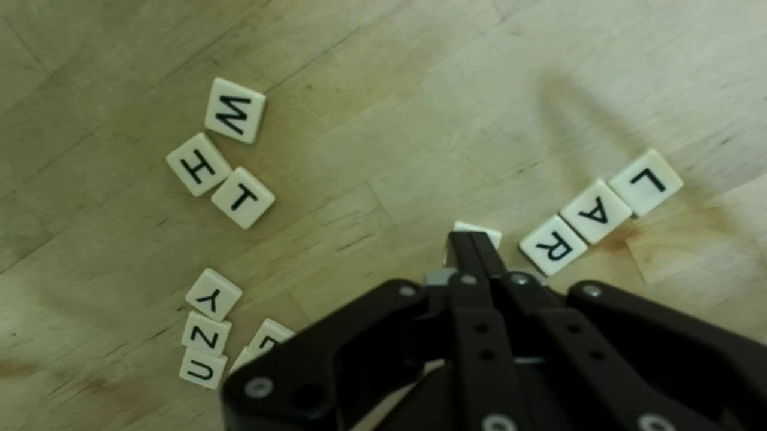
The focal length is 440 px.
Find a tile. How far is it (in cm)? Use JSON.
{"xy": [243, 198], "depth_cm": 17.1}
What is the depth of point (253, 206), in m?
0.17
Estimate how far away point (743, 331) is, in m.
0.18
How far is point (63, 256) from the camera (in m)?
0.19
